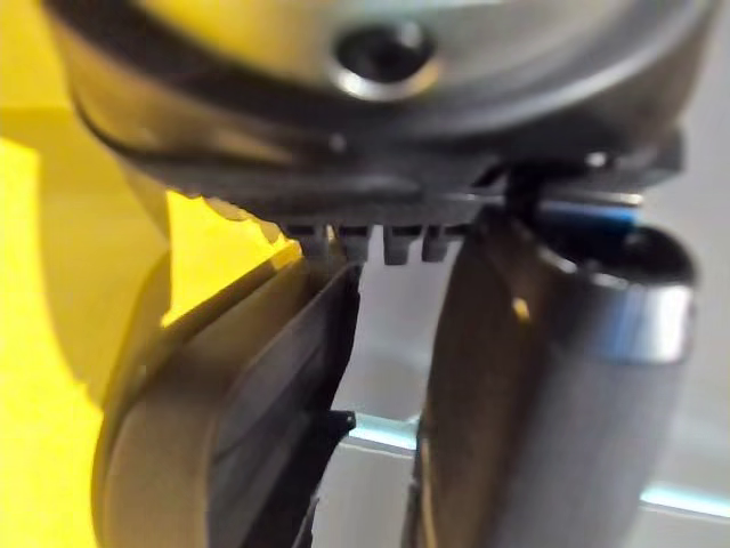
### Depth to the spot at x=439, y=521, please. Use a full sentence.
The estimated depth of the spot at x=439, y=521 from the camera is 6 centimetres.

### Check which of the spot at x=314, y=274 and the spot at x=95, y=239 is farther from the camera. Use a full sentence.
Between the spot at x=314, y=274 and the spot at x=95, y=239, the greater distance from the camera belongs to the spot at x=314, y=274.

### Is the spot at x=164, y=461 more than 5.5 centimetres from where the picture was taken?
yes

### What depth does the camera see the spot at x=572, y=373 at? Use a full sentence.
The range from the camera to the spot at x=572, y=373 is 4 centimetres.

